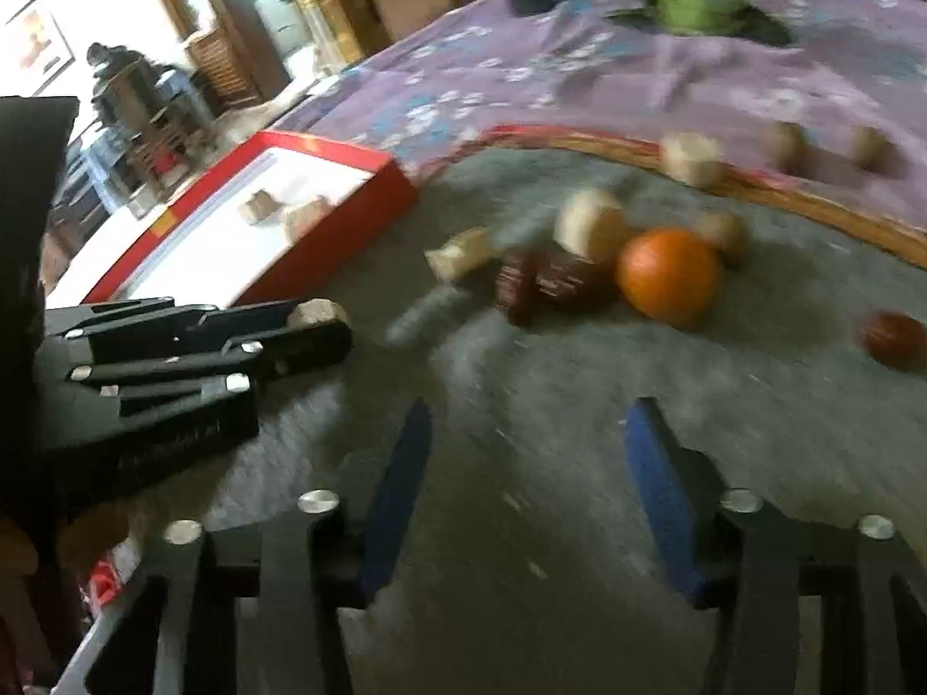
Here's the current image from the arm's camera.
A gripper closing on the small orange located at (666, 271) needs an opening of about 3.6 cm.
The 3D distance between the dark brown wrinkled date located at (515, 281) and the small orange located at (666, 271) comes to 6.2 cm.
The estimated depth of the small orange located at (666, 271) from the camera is 15.5 cm.
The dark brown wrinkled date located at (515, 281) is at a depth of 19.0 cm.
